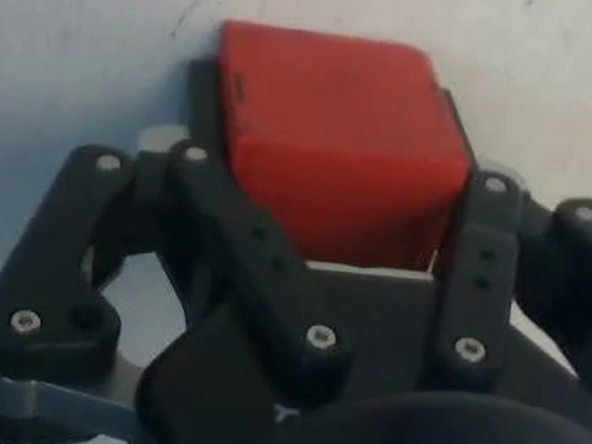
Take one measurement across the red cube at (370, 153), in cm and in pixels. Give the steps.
Real span ≈ 4.8 cm
Edge pixels: (225, 133), (469, 167)
Apparent span = √((469 - 225)² + (167 - 133)²) = 246 px
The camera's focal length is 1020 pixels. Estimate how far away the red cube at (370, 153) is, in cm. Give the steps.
Distance = focal length · real span / apparent span = 1020 · 4.8 / 246 = 19.9 cm
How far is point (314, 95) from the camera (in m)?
0.219
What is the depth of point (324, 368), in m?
0.142
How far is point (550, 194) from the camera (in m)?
0.287
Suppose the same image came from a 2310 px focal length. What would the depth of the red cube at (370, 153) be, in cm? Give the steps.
Distance = focal length · real span / apparent span = 2310 · 4.8 / 246 = 45.1 cm
